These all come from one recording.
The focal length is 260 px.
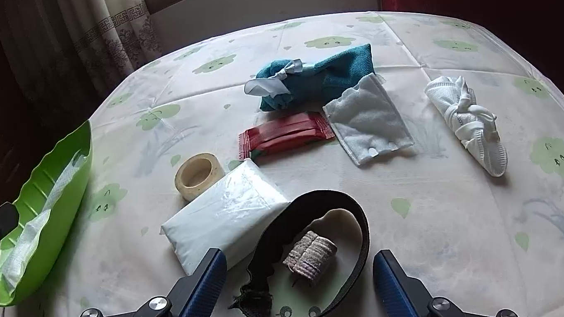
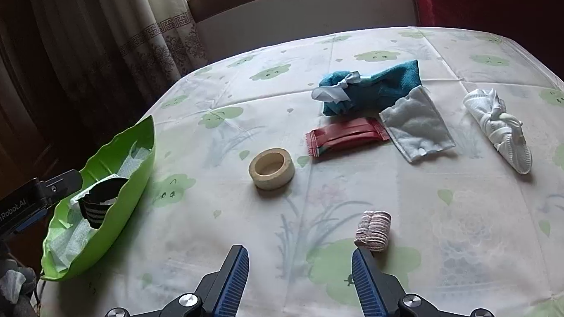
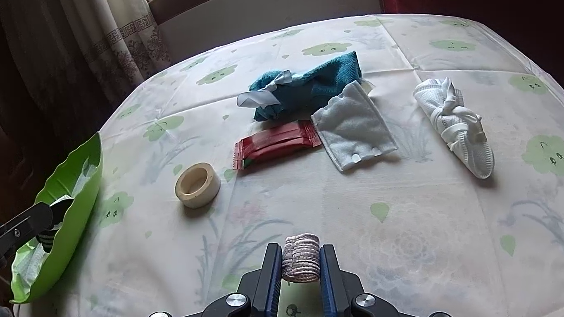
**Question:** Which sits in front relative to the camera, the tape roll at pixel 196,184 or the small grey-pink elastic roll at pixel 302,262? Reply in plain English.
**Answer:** the small grey-pink elastic roll

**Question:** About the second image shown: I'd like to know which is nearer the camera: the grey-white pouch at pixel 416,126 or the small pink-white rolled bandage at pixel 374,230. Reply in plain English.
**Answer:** The small pink-white rolled bandage, it seems.

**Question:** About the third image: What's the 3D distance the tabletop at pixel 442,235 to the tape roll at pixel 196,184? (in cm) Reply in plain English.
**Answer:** Roughly 18.1 cm in a straight line.

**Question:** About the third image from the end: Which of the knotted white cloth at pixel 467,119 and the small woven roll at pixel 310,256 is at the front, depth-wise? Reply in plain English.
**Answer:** The small woven roll is in front.

